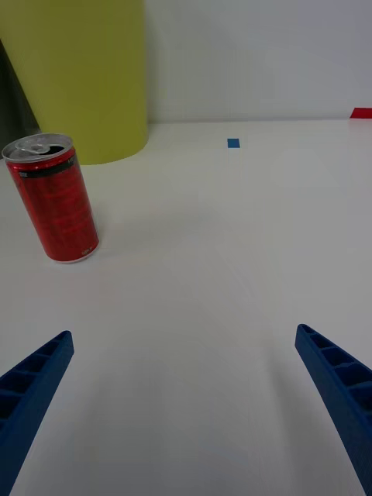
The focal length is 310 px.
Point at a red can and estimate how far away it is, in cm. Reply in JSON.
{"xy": [49, 178], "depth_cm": 22.5}
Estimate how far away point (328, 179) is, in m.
0.388
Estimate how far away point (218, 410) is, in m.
0.180
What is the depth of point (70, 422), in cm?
17.7
